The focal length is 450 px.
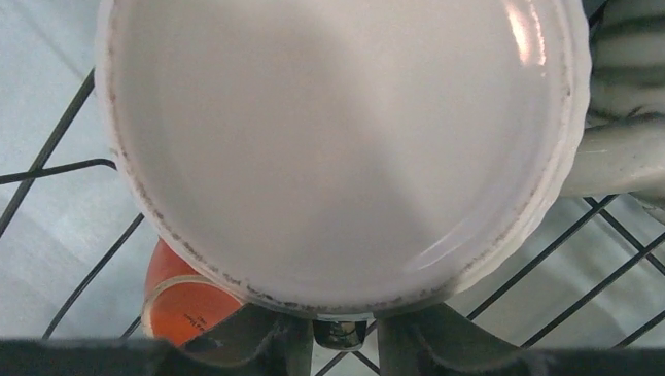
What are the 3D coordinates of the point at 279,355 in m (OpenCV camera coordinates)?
(-0.008, 0.026, 0.068)

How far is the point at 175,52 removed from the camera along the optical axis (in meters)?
0.081

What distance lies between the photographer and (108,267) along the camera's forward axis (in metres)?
0.228

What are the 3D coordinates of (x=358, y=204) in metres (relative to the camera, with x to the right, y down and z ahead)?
(0.005, 0.003, 0.083)

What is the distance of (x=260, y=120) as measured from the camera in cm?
8.2

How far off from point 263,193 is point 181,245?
0.019m

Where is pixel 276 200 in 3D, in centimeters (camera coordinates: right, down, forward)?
(-1.1, 0.2, 8.5)

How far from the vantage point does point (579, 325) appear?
0.192 m

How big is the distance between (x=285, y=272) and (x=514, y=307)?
146 millimetres

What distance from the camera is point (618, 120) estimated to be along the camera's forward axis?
0.334 ft

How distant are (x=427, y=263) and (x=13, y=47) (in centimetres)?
22.0

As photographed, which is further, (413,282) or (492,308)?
(492,308)

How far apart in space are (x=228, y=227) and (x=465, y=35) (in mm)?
56

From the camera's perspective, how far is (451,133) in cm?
7.8

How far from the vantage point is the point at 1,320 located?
0.809 feet

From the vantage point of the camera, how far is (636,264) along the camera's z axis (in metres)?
0.180

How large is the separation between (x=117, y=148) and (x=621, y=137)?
106mm

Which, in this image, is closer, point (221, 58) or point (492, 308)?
point (221, 58)

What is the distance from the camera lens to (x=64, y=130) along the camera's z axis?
215 millimetres

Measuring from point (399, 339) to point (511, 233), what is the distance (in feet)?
0.091
